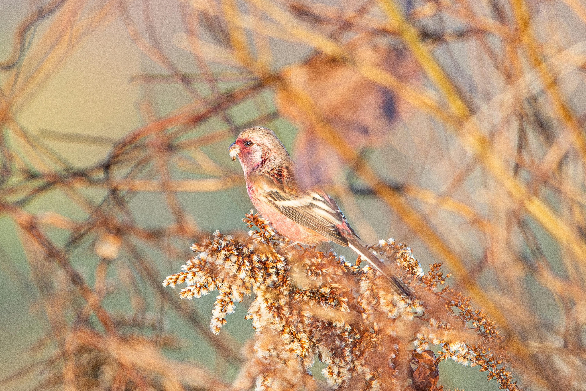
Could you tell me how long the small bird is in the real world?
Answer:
About 0.140 metres
